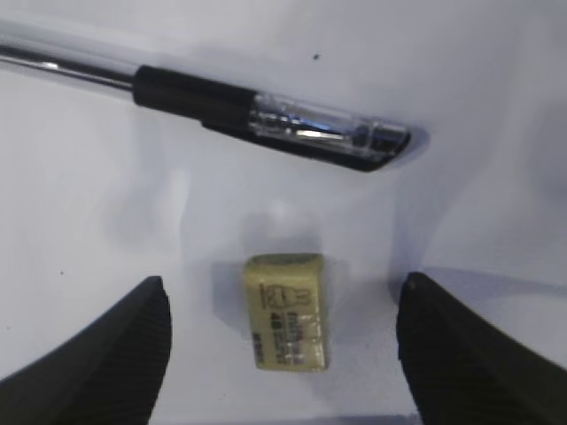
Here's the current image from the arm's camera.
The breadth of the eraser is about 0.8 inches.
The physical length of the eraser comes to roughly 1.3 inches.
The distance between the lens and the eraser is 4.7 inches.
